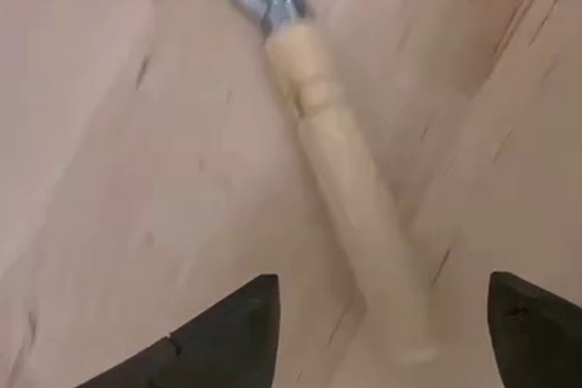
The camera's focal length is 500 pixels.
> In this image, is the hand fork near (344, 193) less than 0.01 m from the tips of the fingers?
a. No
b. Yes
a
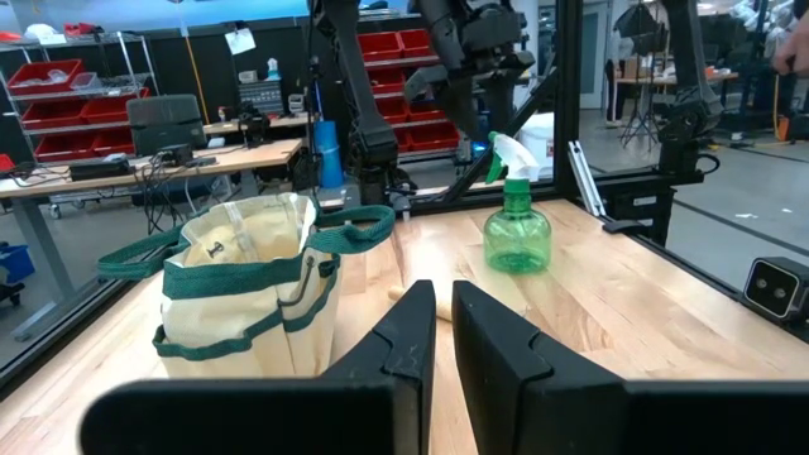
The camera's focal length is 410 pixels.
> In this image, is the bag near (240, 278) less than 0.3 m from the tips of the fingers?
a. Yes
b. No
a
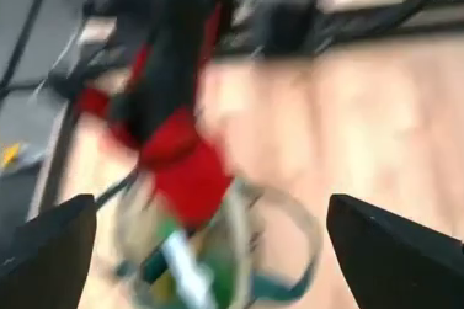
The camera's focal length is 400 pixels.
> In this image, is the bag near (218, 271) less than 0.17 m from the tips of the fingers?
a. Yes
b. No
b
